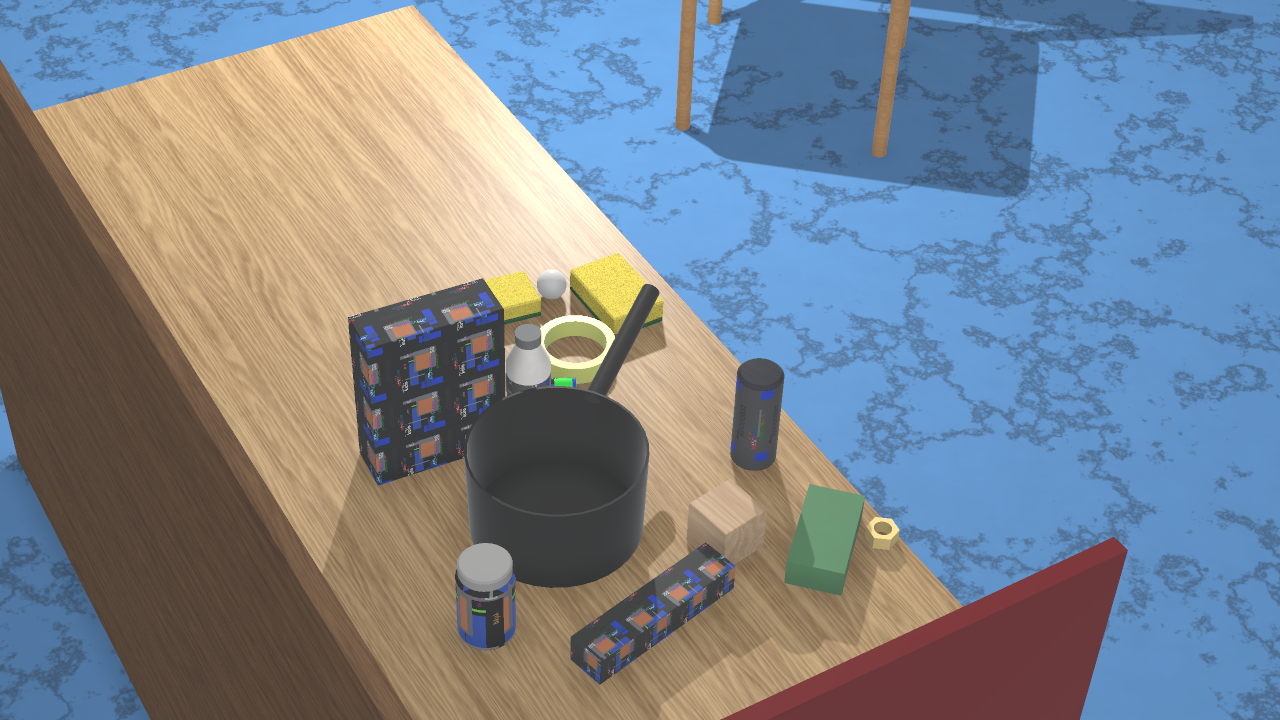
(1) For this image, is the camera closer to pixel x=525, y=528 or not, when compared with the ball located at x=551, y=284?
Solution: Yes.
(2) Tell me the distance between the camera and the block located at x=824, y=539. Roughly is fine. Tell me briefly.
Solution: It's 2.2 m away.
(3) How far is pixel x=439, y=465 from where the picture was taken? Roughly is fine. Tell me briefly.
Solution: 2.3 m, roughly.
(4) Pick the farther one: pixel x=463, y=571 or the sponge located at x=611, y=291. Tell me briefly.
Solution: Probably the sponge located at x=611, y=291.
